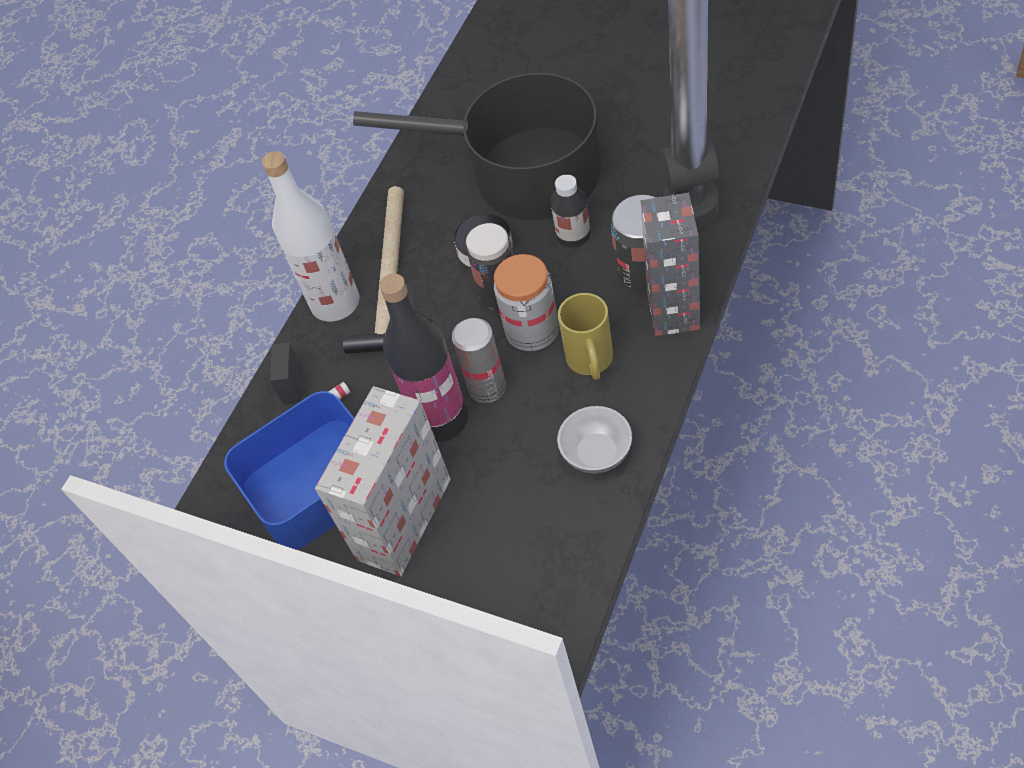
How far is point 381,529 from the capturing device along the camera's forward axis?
55.99 inches

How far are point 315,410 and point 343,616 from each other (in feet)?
1.11

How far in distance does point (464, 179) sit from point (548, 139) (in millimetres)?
150

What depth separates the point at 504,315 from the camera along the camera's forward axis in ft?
5.35

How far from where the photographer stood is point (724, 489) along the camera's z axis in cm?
227.2

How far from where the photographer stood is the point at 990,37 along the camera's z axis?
2827 millimetres

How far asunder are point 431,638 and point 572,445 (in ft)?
1.19

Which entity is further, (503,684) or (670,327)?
(670,327)

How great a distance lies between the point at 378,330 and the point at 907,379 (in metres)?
1.16

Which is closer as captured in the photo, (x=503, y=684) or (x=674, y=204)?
(x=503, y=684)

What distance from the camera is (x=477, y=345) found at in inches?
60.52

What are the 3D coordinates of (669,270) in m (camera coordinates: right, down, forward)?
(0.205, -0.148, 1.550)

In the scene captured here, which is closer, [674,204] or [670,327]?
[674,204]

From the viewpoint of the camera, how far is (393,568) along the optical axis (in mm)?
1504

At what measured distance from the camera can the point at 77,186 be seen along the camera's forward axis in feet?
9.82

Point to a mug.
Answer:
[589, 344]

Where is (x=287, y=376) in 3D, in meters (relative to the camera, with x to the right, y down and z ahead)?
(-0.309, -0.010, 1.641)

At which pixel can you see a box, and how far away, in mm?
[671,263], 1539 mm

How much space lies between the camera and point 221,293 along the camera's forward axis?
272.7cm
